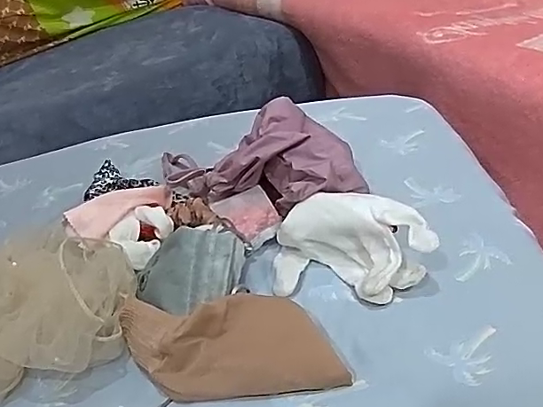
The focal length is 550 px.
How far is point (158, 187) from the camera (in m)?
0.419
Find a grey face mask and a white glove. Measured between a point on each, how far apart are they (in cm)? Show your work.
Grey face mask: pixel (195, 269), depth ≈ 32.2 cm
White glove: pixel (359, 242), depth ≈ 35.8 cm
Difference in the image plane ≈ 10.3 cm
Depth difference = 35.8 − 32.2 = 3.6 cm
Distance = √(difference in the image plane² + depth difference²) = √(10.3² + 3.6²) = 10.9 cm
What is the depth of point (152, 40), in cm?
90.1
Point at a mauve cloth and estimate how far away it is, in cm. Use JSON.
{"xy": [288, 158], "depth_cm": 37.3}
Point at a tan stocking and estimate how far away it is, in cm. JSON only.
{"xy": [240, 353], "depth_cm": 30.0}
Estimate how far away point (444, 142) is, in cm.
49.9
